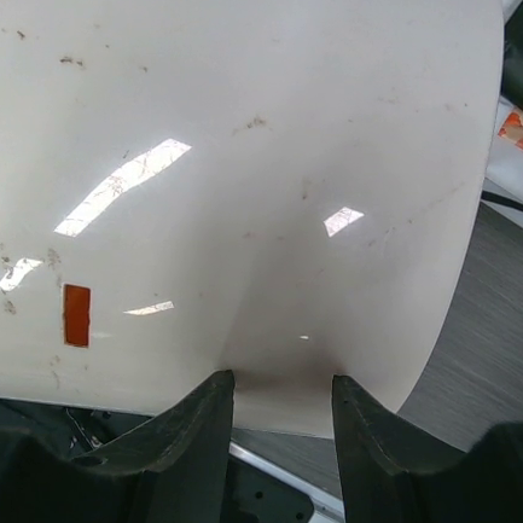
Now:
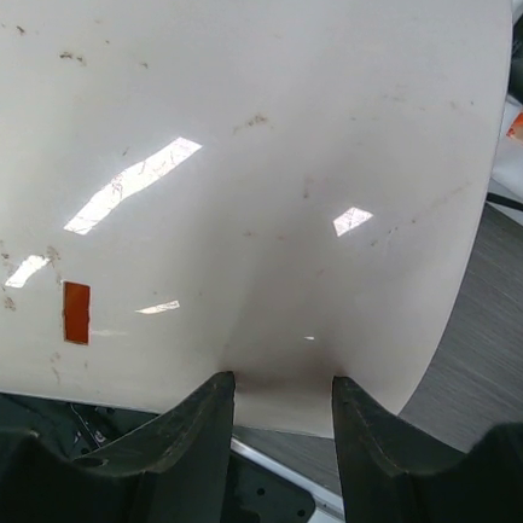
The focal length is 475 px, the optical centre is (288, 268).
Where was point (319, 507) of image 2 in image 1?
[318, 510]
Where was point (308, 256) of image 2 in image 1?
[307, 248]
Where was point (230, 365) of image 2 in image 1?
[228, 364]
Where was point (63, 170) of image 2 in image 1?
[62, 164]
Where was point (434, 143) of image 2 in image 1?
[429, 134]
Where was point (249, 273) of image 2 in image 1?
[248, 265]
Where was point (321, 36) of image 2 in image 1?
[317, 30]
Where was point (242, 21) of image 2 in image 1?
[239, 15]
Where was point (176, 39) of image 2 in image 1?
[175, 33]
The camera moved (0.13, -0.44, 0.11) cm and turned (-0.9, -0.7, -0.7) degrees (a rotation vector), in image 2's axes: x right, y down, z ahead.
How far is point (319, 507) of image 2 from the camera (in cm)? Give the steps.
Match in image 1: (318, 510)
Lens distortion: small
Without the rotation = (318, 510) rotated by (0.9, 0.7, 0.7) degrees = (321, 501)
Disparity in y = 501 − 507 = -6 px, too small to triangulate
Estimated depth ≈ 42.8 cm
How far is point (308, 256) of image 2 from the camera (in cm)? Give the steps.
Match in image 1: (307, 248)
Lens distortion: small
Without the rotation = (307, 248) rotated by (0.9, 0.7, 0.7) degrees = (313, 241)
Disparity in y = 241 − 256 = -15 px
Pixels from centre = 241 − 268 = -27 px
Depth = (focal length × move down − pixels from centre × move ahead) / disparity = (475 × (-0.44) − (-27) × 0.11) / (-15) = (-209 − (-2.97)) / (-15) = -206.03 / (-15) = 13.7 cm
